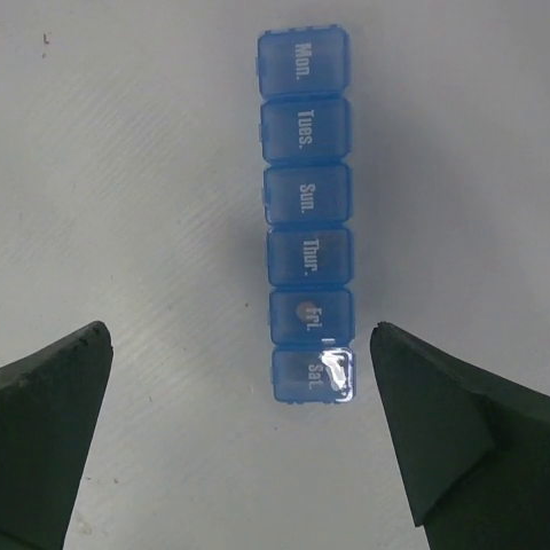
Is the gripper going to be short of the organizer seen at (304, 68) even after moving 60 mm in the direction it points?
A: Yes B: No
Answer:
A
What's the left-right separation from the fingertips to the organizer seen at (304, 68)?
A: left by 26 mm B: right by 26 mm
Answer:
B
